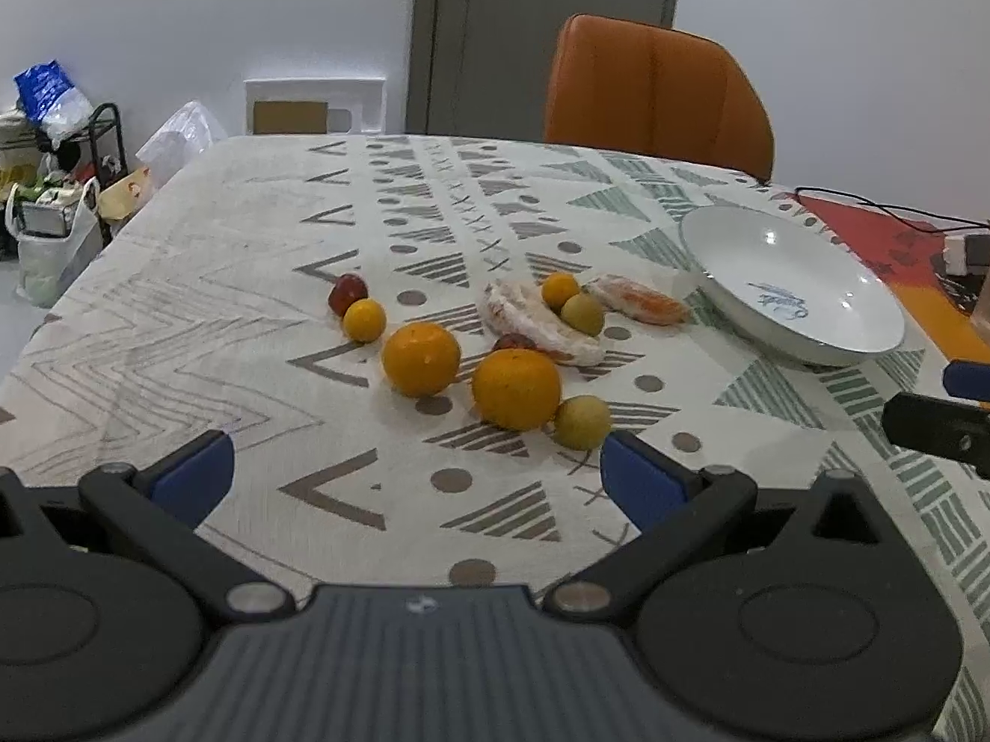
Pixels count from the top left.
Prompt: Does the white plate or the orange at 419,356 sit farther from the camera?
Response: white plate

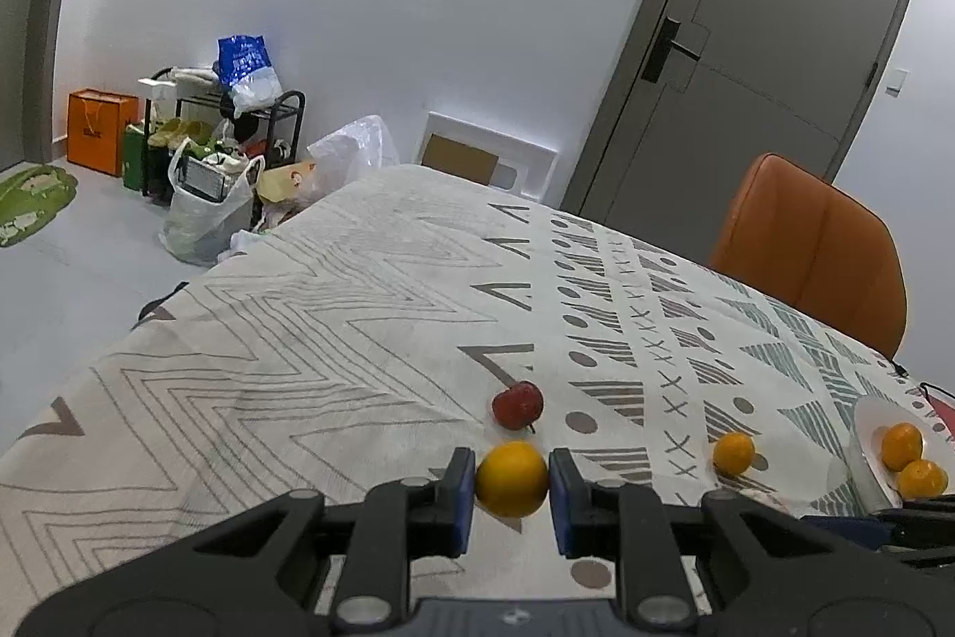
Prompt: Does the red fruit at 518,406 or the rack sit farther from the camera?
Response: rack

